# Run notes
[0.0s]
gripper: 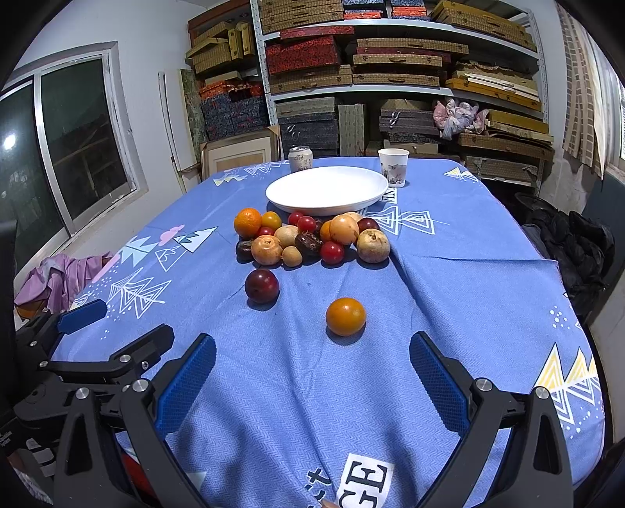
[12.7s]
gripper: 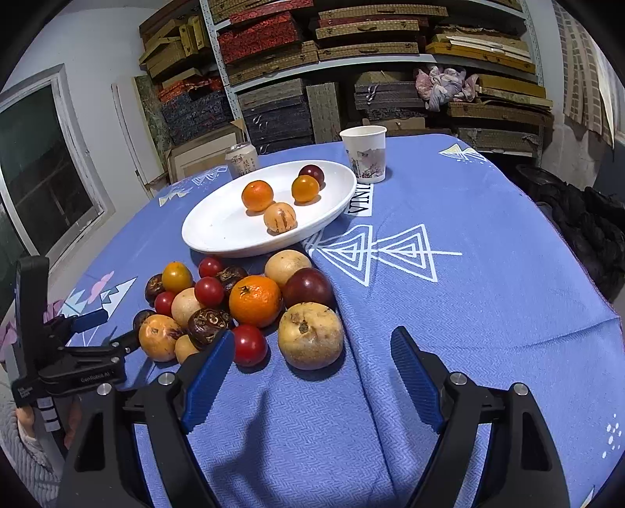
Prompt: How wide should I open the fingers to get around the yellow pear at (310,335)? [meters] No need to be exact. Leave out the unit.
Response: 0.04

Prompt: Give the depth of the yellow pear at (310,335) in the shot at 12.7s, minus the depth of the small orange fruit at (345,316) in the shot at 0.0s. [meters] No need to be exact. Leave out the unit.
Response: -0.08

